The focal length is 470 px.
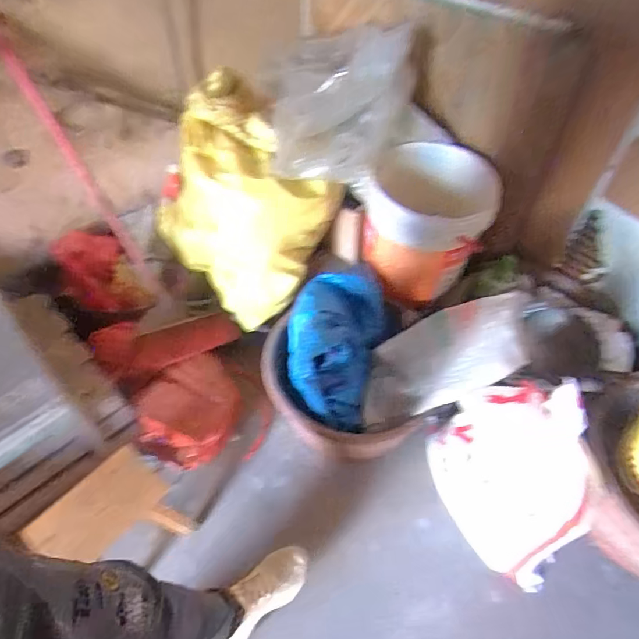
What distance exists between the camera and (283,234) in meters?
1.173

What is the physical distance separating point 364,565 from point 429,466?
27.1 cm

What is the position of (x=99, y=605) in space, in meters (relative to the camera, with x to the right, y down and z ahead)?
(-0.249, 0.323, 0.527)

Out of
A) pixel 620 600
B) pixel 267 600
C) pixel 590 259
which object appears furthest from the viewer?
pixel 590 259

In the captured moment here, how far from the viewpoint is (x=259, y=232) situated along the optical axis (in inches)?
46.68

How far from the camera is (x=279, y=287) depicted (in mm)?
1297

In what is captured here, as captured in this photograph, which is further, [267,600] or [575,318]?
[575,318]

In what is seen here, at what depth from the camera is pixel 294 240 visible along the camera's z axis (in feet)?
4.005

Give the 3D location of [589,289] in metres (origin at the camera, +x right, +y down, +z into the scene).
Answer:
(0.724, -0.080, 1.253)

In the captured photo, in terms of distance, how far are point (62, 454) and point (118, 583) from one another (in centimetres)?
59.1

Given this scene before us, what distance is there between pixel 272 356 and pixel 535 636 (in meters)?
0.845

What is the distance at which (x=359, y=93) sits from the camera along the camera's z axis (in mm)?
1114

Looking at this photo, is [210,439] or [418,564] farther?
[210,439]

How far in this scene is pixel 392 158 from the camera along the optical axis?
1234mm

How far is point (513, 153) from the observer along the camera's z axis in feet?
3.918

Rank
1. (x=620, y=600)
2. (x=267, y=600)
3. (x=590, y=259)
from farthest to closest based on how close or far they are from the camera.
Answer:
(x=590, y=259)
(x=620, y=600)
(x=267, y=600)

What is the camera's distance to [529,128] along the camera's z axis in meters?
1.160

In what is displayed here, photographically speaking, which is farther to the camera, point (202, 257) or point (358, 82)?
point (202, 257)

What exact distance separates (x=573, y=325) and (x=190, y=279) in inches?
42.52

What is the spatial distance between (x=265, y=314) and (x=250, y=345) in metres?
0.121

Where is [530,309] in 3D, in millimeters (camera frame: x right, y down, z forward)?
(547, -26, 1210)

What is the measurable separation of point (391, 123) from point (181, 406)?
910 mm

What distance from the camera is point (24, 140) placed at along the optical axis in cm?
113.3
